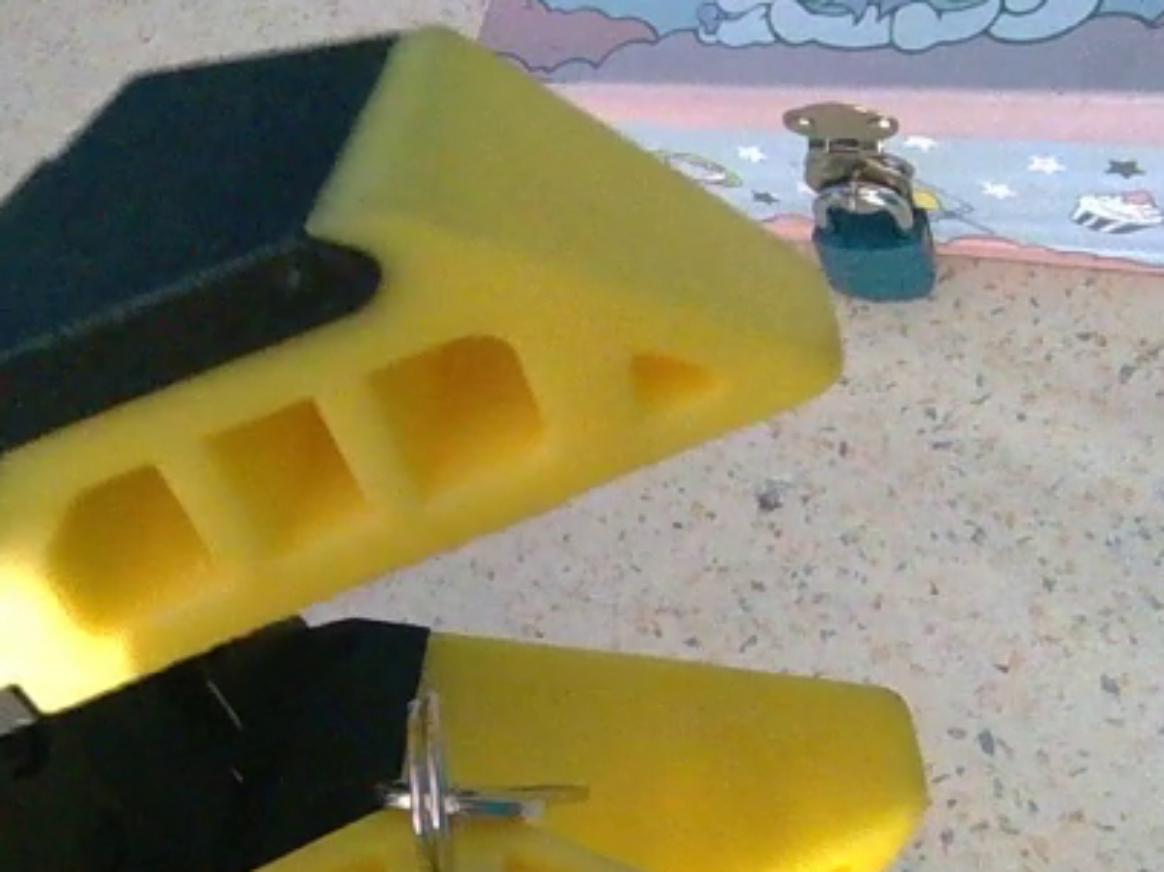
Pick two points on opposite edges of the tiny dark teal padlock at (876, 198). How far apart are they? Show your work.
Real span ≈ 2.3 cm
Edges: (811, 215), (918, 189)
Apparent span = √((918 - 811)² + (215 - 189)²) = 110 px
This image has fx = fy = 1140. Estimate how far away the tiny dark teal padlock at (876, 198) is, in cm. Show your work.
Depth = focal length × real span / apparent span = 1140 × 2.3 / 110 = 23.8 cm
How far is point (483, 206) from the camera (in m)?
0.067
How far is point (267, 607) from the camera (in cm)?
7.6
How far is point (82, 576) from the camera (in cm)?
7.4
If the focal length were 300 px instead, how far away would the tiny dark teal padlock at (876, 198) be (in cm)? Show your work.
Depth = focal length × real span / apparent span = 300 × 2.3 / 110 = 6.3 cm
